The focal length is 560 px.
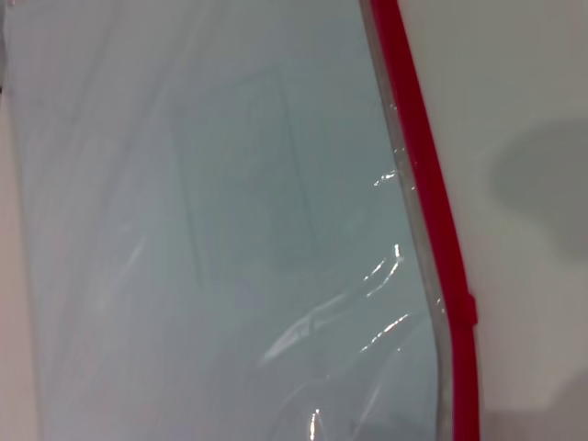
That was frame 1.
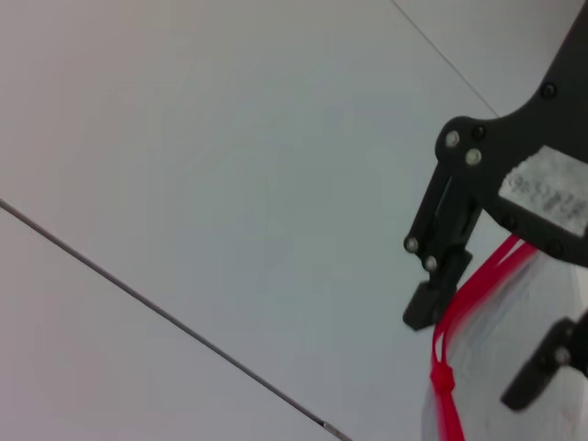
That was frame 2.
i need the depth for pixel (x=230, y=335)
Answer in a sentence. Pixel (x=230, y=335) lies at roughly 37.5 centimeters from the camera.
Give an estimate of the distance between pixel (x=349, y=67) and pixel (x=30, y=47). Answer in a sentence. The actual distance between pixel (x=349, y=67) and pixel (x=30, y=47) is close to 26.8 centimeters.
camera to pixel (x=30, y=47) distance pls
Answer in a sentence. From the viewpoint of this photo, pixel (x=30, y=47) is 34.3 centimeters away.
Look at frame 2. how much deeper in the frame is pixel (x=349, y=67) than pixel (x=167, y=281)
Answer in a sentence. The range offset of pixel (x=349, y=67) beyond pixel (x=167, y=281) is 14.5 centimeters.
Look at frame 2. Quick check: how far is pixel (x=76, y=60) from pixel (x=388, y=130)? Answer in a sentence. A string stretched from pixel (x=76, y=60) to pixel (x=388, y=130) would measure 27.4 centimeters.
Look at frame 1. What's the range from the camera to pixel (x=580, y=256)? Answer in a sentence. The depth of pixel (x=580, y=256) is 21.9 centimeters.
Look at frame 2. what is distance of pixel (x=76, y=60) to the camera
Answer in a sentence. In camera coordinates, pixel (x=76, y=60) has a depth of 35.7 centimeters.
